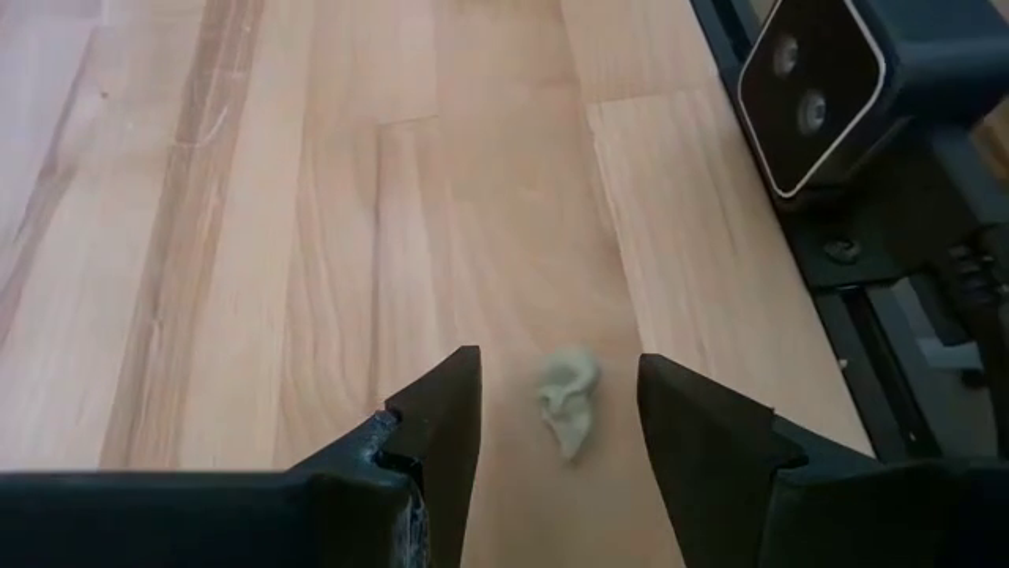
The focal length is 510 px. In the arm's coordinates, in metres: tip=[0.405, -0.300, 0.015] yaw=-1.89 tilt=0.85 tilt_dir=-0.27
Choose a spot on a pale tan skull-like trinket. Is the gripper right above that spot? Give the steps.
Pale tan skull-like trinket: at (569, 399)
Where the gripper would land: (554, 397)
Gap right in the image ≈ 0.004 m
Gap up in the image ≈ 0.000 m
Image right, in the arm's axes = (cos(yaw), sin(yaw)) = (cos(-1.89), sin(-1.89)) = (-0.314, -0.949)
Image up, in the arm's axes = (-sin(yaw), cos(yaw)) = (0.949, -0.314)
Move = gap right · image right + gap up · image up = 0.004 · (-0.314, -0.949) + 0.000 · (0.949, -0.314) = (-0.001, -0.004) m
Goal = tip + move = (0.405, -0.300) + (-0.001, -0.004) = (0.404, -0.304) m
Length of the move = √((-0.001)² + (-0.004)²) = 0.004 m
Lined up (within 0.02 m)? 0.004 < 0.02, so yes
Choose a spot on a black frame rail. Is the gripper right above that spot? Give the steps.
Black frame rail: at (899, 316)
Where the gripper would land: (554, 397)
Gap right in the image ≈ 0.083 m
Gap up in the image ≈ 0.017 m
Image right, in the arm's axes = (cos(yaw), sin(yaw)) = (cos(-1.89), sin(-1.89)) = (-0.314, -0.949)
Image up, in the arm's axes = (-sin(yaw), cos(yaw)) = (0.949, -0.314)
Move = gap right · image right + gap up · image up = 0.083 · (-0.314, -0.949) + 0.017 · (0.949, -0.314) = (-0.010, -0.084) m
Goal = tip + move = (0.405, -0.300) + (-0.010, -0.084) = (0.395, -0.384) m
Length of the move = √((-0.010)² + (-0.084)²) = 0.085 m
Lined up (within 0.02 m)? 0.085 ≥ 0.02, so no
